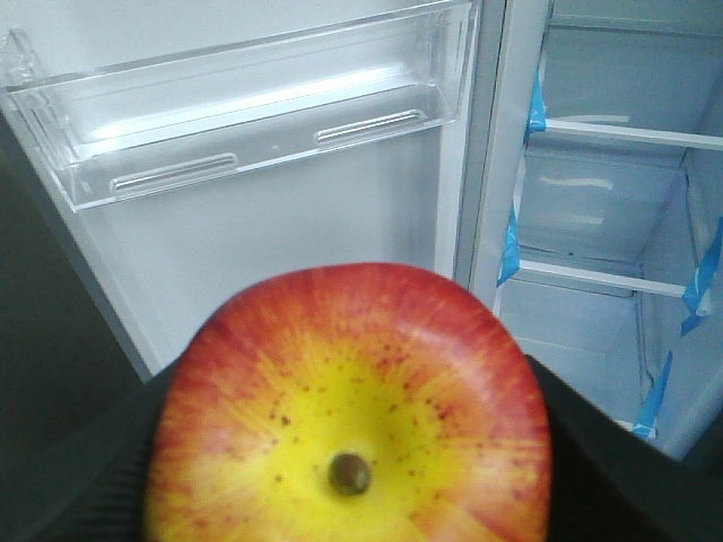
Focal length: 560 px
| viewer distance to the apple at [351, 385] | 0.090 m |
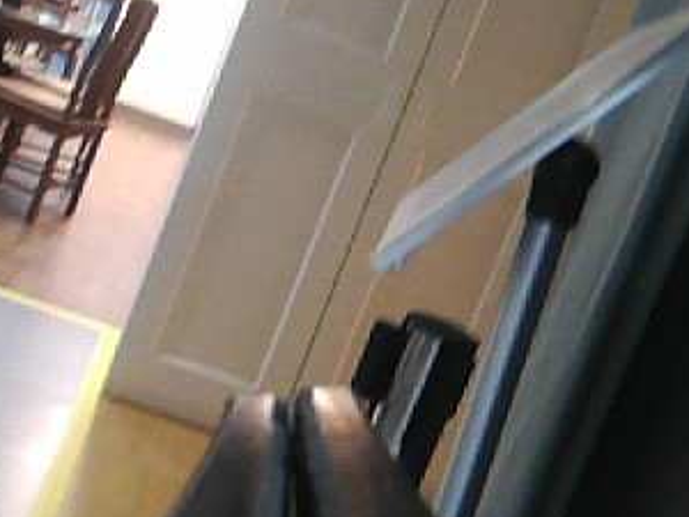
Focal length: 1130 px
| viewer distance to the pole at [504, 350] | 0.729 m |
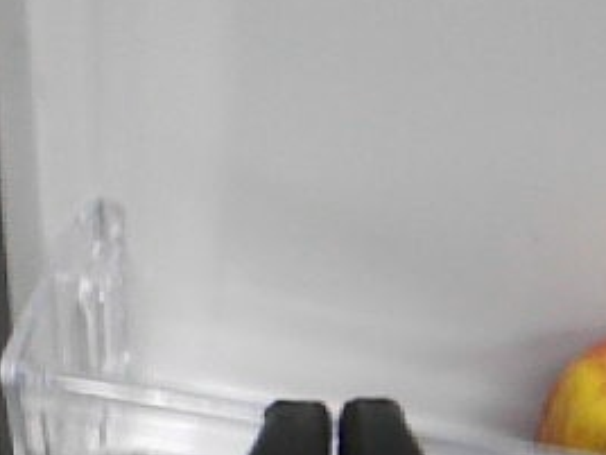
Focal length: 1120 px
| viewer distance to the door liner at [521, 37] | 0.296 m |
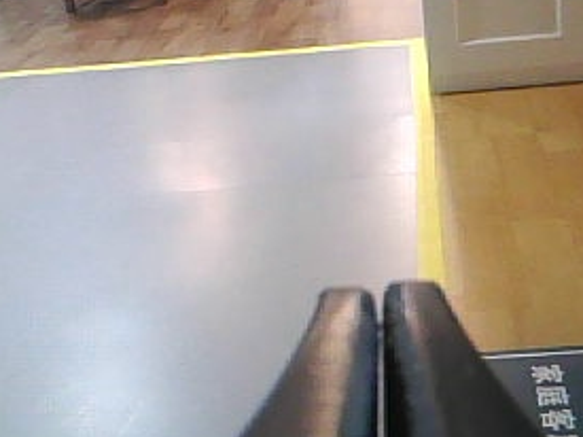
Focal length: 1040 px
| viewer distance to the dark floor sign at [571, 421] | 1.590 m |
